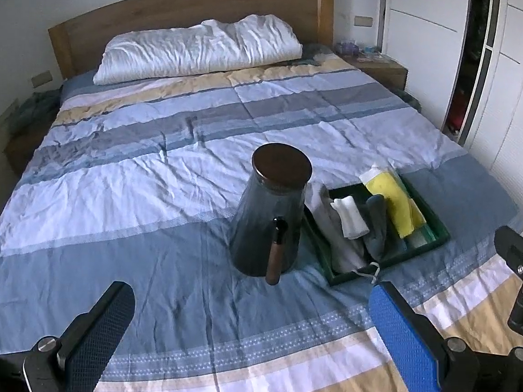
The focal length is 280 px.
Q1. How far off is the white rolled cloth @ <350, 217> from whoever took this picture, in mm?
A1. Estimated at 542 millimeters.

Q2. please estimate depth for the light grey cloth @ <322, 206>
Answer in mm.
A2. The depth is 569 millimeters.

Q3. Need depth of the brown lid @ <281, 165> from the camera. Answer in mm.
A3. About 390 millimeters from the camera.

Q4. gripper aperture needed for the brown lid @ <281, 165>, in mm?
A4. It measures about 86 millimeters.

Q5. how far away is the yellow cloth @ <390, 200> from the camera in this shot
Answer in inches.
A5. I'd say 21.9 inches.

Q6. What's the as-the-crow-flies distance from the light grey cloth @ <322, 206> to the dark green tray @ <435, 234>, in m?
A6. My estimate is 0.287 meters.

